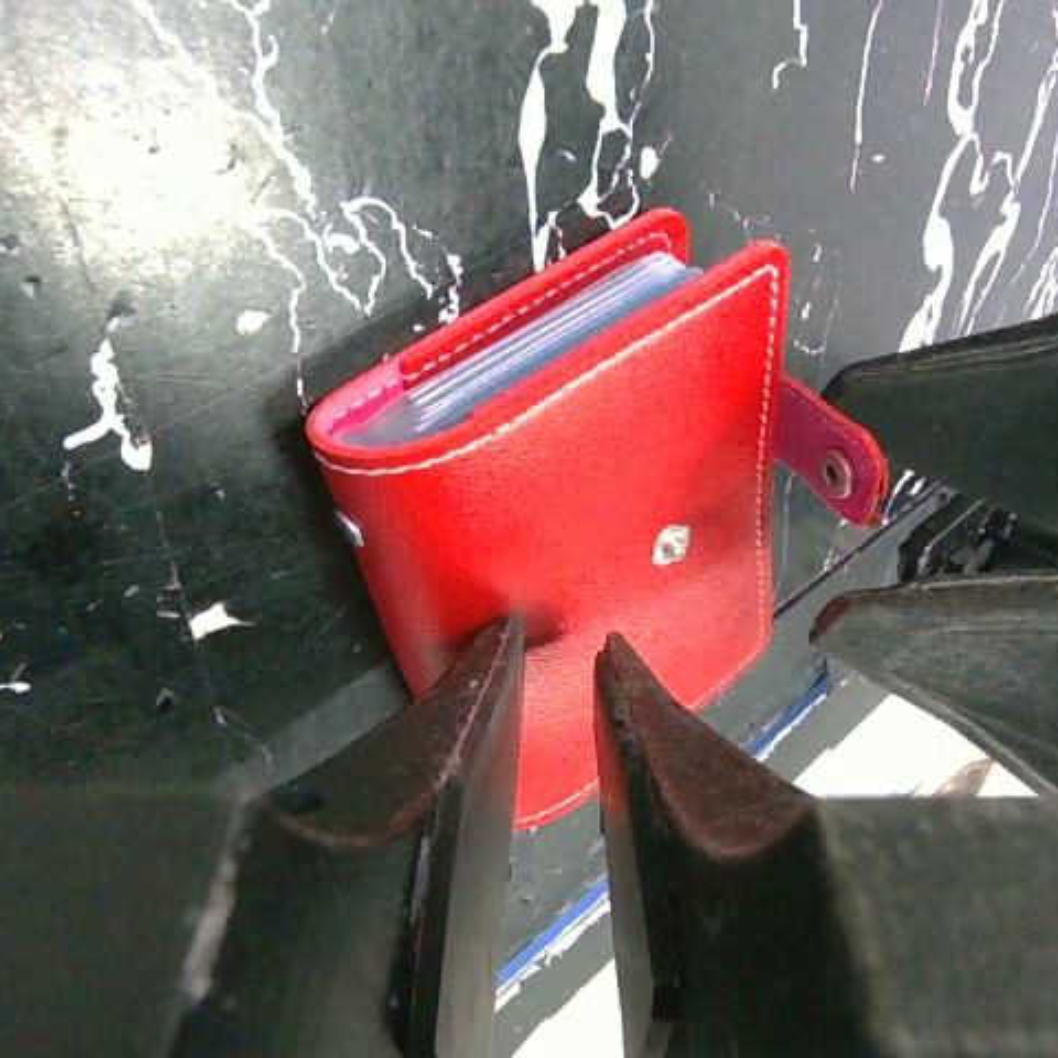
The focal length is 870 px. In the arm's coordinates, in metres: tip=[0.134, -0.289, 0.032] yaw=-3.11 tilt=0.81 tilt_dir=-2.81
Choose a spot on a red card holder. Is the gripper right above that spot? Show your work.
Red card holder: at (596, 505)
Spot straight below the gripper: (550, 643)
Gap right in the image ≈ 0.009 m
Gap up in the image ≈ 0.027 m
Image right, in the arm's axes = (cos(yaw), sin(yaw)) = (cos(-3.11), sin(-3.11)) = (-1.000, -0.032)
Image up, in the arm's axes = (-sin(yaw), cos(yaw)) = (0.032, -1.000)
Move = gap right × image right + gap up × image up = 0.009 × (-1.000, -0.032) + 0.027 × (0.032, -1.000) = (-0.008, -0.027) m
New position = tip + move = (0.134, -0.289) + (-0.008, -0.027) = (0.126, -0.316) m
Distance to move = √((-0.008)² + (-0.027)²) = 0.028 m
Lined up (within 0.02 m)? 0.028 ≥ 0.02, so no
